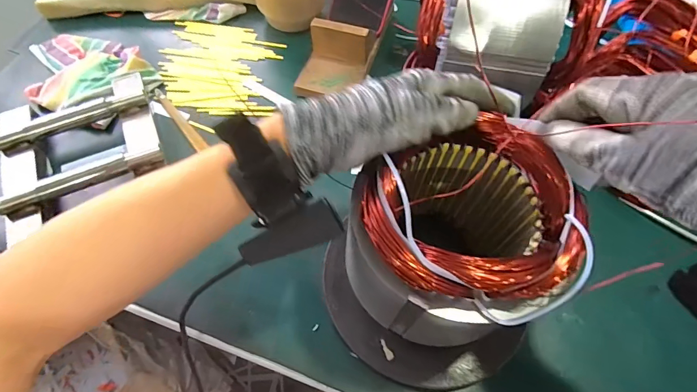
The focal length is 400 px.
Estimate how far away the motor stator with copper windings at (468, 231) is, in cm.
31.0
